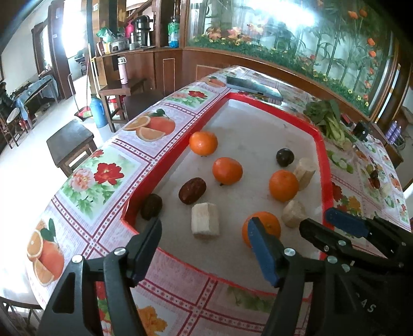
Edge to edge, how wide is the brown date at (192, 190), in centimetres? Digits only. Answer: 2.1
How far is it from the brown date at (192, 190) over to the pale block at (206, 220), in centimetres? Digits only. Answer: 3.7
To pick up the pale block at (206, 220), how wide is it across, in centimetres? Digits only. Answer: 2.4
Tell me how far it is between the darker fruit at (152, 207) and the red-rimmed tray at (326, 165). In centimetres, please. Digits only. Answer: 24.6
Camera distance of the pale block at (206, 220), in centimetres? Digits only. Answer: 13.0
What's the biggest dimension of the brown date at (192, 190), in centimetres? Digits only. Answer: 3.2
